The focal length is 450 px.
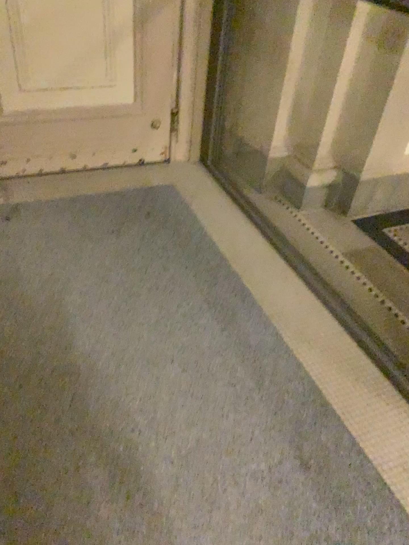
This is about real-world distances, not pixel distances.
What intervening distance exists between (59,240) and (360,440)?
1552mm

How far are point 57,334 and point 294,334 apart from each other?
36.4 inches

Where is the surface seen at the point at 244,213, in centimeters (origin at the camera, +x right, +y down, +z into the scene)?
(23, -30, 253)

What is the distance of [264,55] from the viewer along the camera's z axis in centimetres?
244

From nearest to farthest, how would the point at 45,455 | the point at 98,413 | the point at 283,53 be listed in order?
the point at 45,455, the point at 98,413, the point at 283,53

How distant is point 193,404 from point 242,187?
5.17ft

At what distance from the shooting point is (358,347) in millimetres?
1894

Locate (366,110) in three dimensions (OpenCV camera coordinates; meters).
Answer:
(0.83, -0.80, 2.30)

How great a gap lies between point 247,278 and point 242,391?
62cm

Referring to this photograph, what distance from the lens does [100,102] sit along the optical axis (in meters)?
2.50

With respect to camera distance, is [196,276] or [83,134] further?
[83,134]

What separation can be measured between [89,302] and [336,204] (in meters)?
1.56

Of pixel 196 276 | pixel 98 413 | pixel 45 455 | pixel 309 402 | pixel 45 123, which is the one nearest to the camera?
pixel 45 455

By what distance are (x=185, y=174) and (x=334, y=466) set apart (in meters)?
1.89

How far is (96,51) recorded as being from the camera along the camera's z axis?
2338mm

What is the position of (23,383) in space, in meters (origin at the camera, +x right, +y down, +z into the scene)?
(-0.61, 0.40, 1.53)

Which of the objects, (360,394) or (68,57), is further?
(68,57)

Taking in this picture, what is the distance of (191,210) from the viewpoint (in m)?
2.46

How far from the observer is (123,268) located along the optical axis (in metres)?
2.04

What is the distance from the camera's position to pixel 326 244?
2299 mm

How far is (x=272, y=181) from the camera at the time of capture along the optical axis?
2.62m

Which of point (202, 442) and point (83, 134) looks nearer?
point (202, 442)

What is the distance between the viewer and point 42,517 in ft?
3.97
